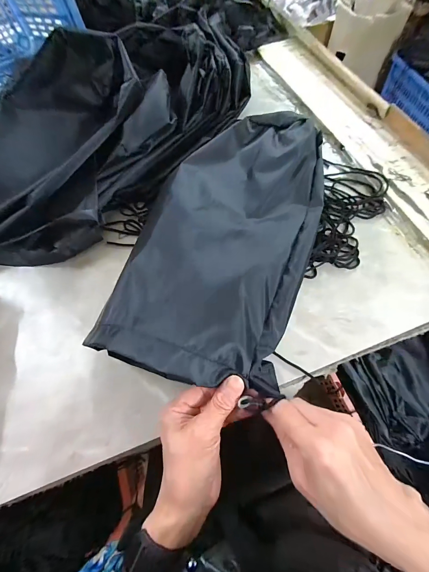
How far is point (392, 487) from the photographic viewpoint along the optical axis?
20.3 cm

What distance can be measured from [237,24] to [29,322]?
78.7 centimetres

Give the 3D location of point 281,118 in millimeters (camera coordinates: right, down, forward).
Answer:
(104, -260, 408)

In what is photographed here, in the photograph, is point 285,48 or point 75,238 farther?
point 285,48

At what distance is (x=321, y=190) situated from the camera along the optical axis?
360 mm

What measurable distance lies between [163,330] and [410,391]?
87.2 centimetres

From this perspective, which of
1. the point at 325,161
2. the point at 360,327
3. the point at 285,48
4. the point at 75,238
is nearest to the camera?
the point at 360,327

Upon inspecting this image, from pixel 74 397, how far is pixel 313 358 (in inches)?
12.64

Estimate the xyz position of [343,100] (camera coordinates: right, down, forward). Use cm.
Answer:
(27.9, -39.9, 56.6)

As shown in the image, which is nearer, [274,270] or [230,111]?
[274,270]

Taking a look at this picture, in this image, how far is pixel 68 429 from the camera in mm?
328

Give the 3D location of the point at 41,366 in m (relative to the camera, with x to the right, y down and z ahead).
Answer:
(-0.236, 0.109, 0.359)

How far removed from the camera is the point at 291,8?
1236mm

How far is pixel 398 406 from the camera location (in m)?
0.743

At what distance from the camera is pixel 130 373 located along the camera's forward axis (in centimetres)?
35.1

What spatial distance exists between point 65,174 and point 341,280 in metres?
0.463

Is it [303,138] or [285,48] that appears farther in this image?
[285,48]

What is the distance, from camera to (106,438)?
32.3cm

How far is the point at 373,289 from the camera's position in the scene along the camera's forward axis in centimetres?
39.1

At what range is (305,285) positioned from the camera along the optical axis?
0.395 meters

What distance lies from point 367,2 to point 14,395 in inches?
78.52

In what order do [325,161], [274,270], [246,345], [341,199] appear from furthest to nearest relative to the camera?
[325,161] > [341,199] > [274,270] > [246,345]

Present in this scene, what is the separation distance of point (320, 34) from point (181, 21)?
1.195 m
